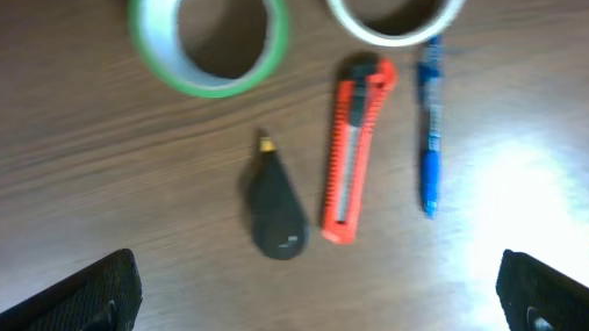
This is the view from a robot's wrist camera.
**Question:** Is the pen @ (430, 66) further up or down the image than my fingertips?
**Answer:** Up

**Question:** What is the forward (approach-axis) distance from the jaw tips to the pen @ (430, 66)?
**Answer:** About 19.8 cm

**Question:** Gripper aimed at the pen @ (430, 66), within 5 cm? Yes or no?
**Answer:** No

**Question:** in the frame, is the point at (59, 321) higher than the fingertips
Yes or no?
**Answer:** No

